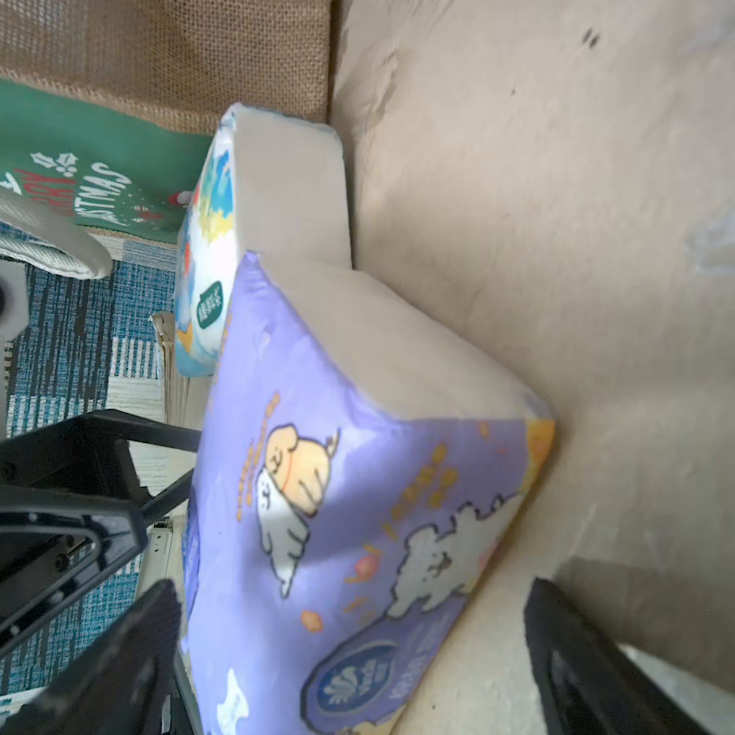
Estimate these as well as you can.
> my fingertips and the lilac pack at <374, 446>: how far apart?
4.3 cm
